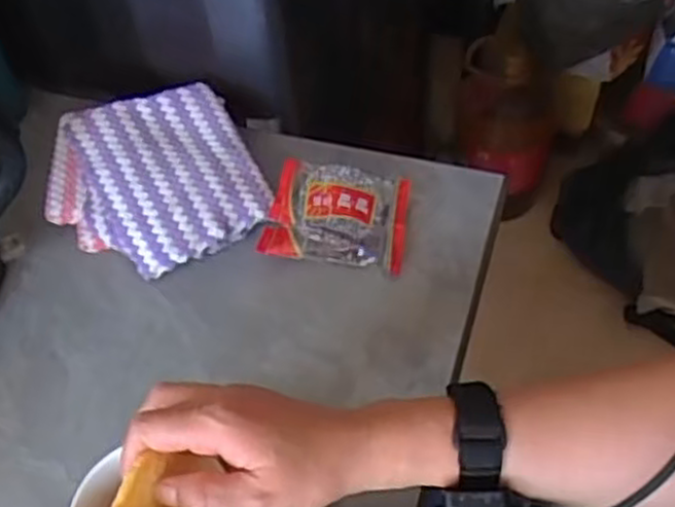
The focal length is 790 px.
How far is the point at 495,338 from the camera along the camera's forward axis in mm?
1328

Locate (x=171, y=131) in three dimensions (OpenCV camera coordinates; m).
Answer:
(-0.137, -0.101, 0.651)

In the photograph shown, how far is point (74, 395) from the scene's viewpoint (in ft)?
1.83

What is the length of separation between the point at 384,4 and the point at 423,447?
1.03 m

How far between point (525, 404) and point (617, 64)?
1030 millimetres

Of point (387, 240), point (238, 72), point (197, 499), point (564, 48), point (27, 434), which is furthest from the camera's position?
point (564, 48)

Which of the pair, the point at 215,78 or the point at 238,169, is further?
the point at 215,78

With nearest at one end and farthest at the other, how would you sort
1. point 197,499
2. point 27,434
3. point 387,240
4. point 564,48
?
1. point 197,499
2. point 27,434
3. point 387,240
4. point 564,48

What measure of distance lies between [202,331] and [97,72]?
1.009 feet

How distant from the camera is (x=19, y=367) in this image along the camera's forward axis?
57.4cm

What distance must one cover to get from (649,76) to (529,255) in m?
0.34

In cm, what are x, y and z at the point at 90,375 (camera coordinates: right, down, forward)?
(-17.7, 8.8, 56.7)

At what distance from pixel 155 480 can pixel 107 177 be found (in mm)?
297

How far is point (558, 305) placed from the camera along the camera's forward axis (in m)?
1.34

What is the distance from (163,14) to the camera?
669 millimetres

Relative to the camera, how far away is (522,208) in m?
1.39

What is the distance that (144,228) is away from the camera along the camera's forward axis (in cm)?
61.0

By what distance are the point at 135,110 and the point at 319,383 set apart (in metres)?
0.27

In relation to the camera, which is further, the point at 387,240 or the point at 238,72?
the point at 238,72

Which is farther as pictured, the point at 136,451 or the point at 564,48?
the point at 564,48

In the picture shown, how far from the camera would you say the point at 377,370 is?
0.56 metres

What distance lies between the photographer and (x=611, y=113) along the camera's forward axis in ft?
4.42

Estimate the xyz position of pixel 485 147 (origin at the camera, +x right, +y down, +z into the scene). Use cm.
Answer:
(23.7, -17.0, 127.4)
